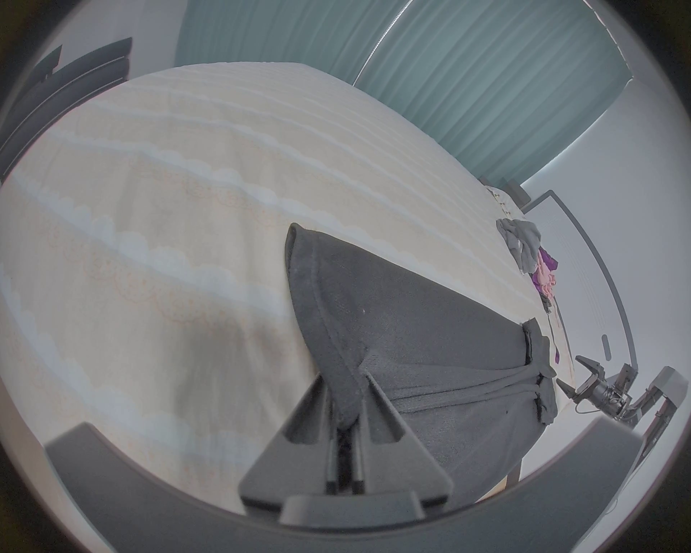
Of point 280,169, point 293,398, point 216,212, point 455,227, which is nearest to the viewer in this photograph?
point 293,398

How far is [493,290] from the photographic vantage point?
264mm

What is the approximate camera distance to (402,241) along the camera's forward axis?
0.185 meters

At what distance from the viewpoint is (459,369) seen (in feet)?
0.493

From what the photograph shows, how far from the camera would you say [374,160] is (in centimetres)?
25.0

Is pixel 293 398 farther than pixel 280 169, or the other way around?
pixel 280 169

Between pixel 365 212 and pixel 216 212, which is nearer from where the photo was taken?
pixel 216 212

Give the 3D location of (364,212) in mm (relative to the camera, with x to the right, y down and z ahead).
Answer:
(19, -63, 177)

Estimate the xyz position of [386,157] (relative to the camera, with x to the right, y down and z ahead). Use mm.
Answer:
(72, -205, 285)

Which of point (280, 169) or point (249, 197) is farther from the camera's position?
point (280, 169)

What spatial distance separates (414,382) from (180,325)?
0.148 meters

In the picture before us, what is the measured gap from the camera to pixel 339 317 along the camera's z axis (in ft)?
0.370

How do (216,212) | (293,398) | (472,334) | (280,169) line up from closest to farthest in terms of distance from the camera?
1. (293,398)
2. (216,212)
3. (280,169)
4. (472,334)

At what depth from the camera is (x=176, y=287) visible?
76mm

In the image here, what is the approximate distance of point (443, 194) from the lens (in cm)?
34.9

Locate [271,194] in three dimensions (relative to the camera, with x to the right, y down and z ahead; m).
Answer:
(-0.057, -0.064, 0.132)

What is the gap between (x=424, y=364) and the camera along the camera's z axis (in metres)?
0.133

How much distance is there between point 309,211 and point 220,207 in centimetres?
6.6

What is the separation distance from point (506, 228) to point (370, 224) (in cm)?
69.9

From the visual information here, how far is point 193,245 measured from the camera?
0.292 feet

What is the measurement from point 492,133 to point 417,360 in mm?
1879

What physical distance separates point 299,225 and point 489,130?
72.94 inches

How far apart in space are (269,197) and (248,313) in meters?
0.089
